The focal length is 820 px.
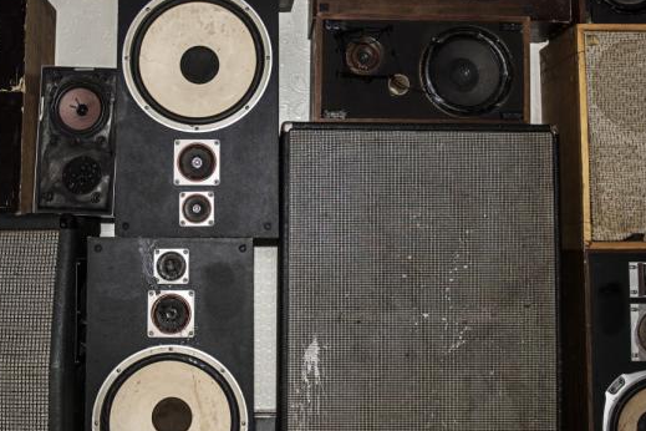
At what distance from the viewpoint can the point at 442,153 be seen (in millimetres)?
2281

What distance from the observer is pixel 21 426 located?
207 centimetres

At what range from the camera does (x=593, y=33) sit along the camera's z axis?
2426 mm

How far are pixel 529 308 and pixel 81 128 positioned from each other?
1361 mm

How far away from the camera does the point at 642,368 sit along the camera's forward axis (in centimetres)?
236

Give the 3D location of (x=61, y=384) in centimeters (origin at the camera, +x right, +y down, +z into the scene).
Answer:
(-68, 44, 209)

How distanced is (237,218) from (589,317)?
102 centimetres

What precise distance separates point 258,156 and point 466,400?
2.86ft

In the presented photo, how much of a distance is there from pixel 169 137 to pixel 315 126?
0.41 metres

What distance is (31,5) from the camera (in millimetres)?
2383

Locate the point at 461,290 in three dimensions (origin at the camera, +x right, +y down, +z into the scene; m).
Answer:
(0.37, 0.20, 2.26)

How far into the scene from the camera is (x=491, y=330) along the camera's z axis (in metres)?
2.27

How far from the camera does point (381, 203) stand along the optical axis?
226 cm

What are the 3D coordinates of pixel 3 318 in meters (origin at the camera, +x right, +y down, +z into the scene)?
(-0.84, 0.27, 2.09)

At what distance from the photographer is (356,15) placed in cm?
243

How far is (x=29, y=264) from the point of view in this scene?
214 centimetres

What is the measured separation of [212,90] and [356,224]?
556 mm

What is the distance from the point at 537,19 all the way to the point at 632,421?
1.20 metres
